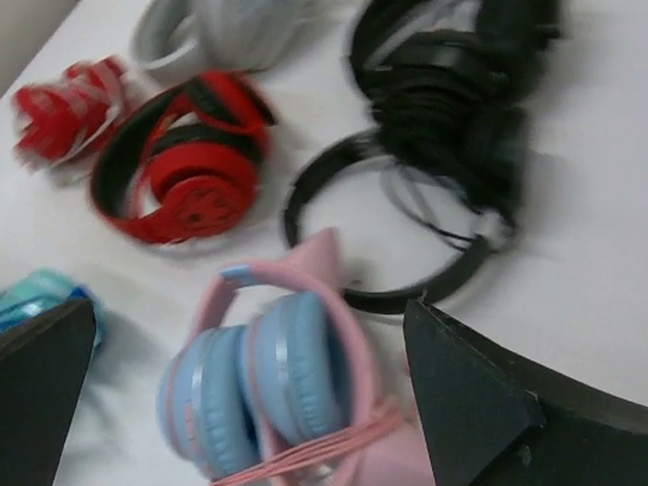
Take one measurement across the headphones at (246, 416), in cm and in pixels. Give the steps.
Real size ≈ 12.3 cm
Edge pixels: (173, 448), (374, 361)
Size in pixels = √((374 - 173)² + (448 - 361)²) = 219 px
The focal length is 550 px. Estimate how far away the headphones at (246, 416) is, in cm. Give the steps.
Depth = focal length × real size / size in pixels = 550 × 12.3 / 219 = 30.9 cm
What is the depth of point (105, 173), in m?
0.51
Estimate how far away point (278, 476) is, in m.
0.29
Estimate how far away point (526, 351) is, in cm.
31.7
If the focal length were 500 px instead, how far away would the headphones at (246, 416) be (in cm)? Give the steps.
Depth = focal length × real size / size in pixels = 500 × 12.3 / 219 = 28.1 cm
